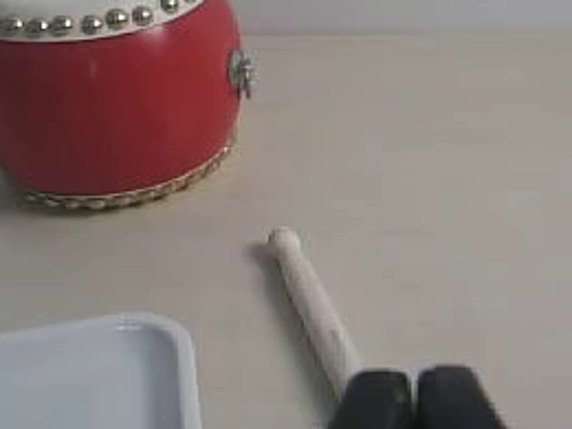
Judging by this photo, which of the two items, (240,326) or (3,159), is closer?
(240,326)

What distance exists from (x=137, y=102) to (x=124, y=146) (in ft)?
0.08

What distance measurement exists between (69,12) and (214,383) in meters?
0.18

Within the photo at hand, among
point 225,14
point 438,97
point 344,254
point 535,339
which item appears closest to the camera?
point 535,339

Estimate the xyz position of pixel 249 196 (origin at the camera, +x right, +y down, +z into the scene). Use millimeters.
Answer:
(-18, -9, 551)

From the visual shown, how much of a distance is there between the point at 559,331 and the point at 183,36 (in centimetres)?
22.4

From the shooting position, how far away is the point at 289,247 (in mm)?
501

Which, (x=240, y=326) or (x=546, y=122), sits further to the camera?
(x=546, y=122)

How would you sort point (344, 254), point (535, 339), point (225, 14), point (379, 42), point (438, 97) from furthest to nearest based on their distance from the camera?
point (379, 42) > point (438, 97) > point (225, 14) > point (344, 254) > point (535, 339)

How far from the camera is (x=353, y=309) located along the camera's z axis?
46.5 cm

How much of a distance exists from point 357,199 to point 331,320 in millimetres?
99

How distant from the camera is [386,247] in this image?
49.9 cm

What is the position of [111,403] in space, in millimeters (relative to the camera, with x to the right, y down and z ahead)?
(-66, 72, 430)

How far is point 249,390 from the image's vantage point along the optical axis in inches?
16.87

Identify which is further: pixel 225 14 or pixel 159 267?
pixel 225 14

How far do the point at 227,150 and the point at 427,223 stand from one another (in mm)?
131

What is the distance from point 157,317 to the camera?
473 millimetres

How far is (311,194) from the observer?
545 millimetres

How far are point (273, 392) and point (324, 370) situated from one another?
0.02 meters

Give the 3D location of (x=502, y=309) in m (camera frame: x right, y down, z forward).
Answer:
(0.091, 0.040, 0.453)

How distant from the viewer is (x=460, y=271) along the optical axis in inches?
18.83

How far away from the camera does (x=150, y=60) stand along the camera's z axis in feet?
1.68

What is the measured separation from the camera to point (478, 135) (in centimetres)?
58.0
